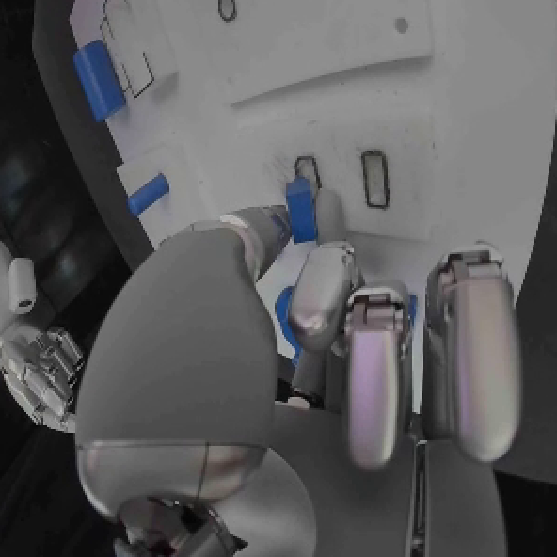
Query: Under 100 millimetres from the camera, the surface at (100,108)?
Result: no
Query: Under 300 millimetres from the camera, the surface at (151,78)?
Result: yes
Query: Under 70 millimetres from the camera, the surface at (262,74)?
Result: no
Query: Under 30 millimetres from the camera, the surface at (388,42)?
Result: no
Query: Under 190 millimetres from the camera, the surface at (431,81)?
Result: yes
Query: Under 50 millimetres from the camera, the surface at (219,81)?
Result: no
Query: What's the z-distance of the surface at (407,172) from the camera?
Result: 97 millimetres
